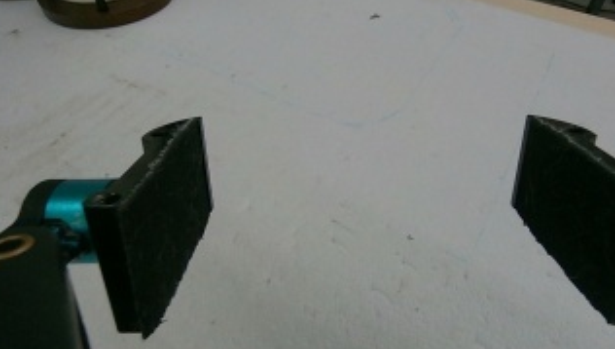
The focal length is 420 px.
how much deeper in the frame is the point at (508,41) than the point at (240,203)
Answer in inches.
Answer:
Approx. 3.7 inches
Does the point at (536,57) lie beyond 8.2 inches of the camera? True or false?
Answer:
True
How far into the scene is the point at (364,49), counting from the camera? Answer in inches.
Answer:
Approx. 12.1 inches
